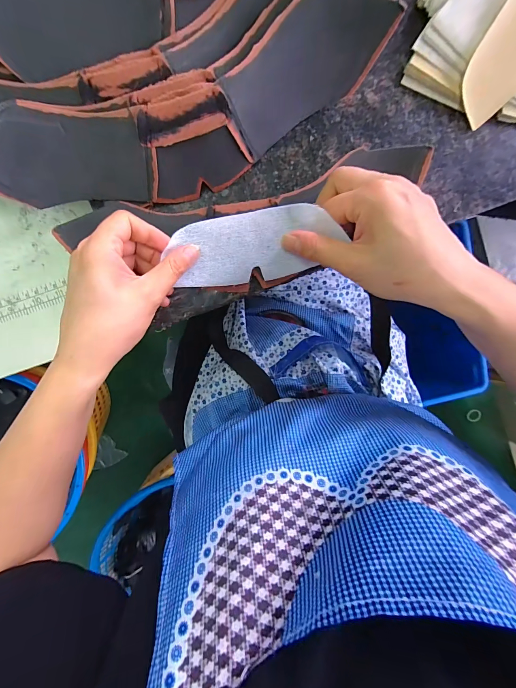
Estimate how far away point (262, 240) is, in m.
0.241
